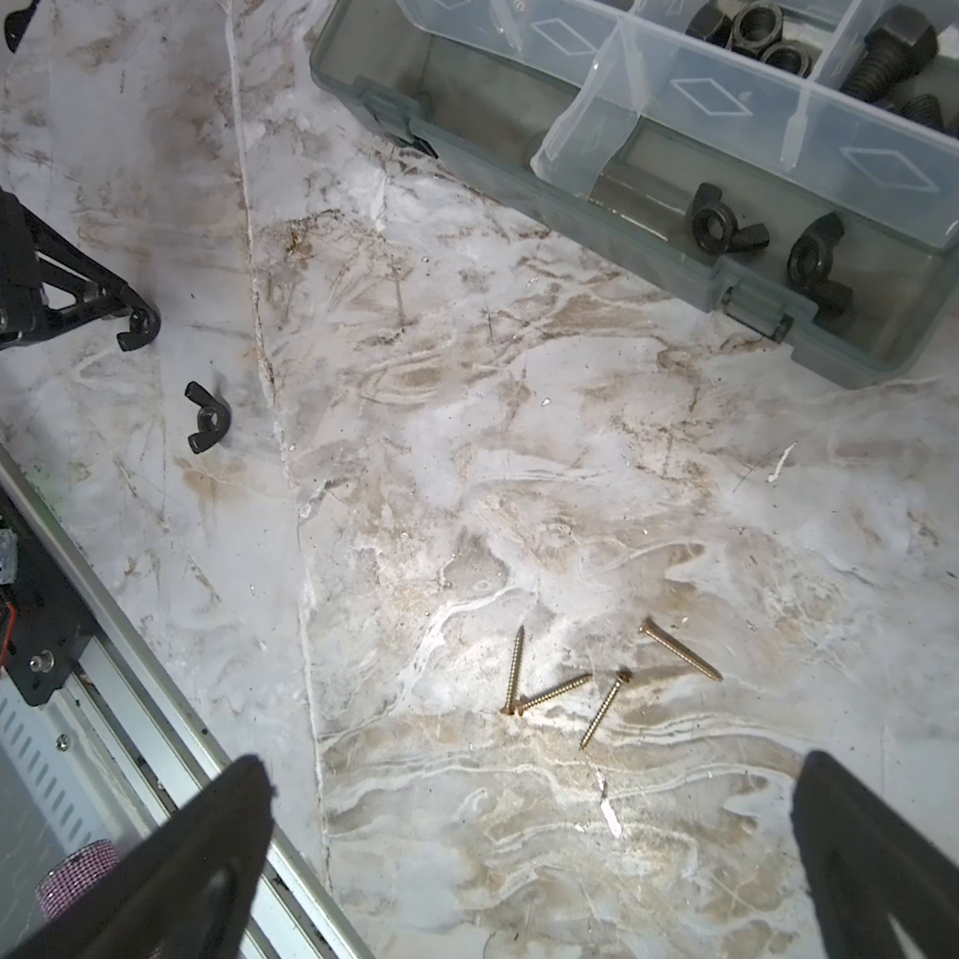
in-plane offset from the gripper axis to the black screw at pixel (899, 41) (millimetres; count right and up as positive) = (144, 134)
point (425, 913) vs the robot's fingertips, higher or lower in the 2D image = lower
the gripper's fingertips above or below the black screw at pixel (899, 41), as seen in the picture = below
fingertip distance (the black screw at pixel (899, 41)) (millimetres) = 276
